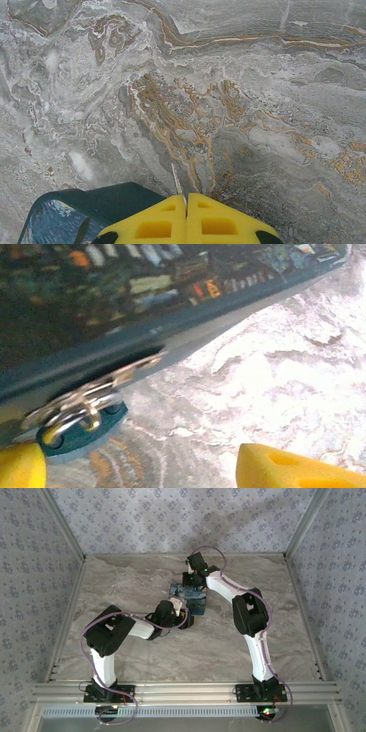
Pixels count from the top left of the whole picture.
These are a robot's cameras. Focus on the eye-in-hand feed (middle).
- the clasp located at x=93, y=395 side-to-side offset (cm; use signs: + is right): -1.1
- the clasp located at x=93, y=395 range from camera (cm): 7.9
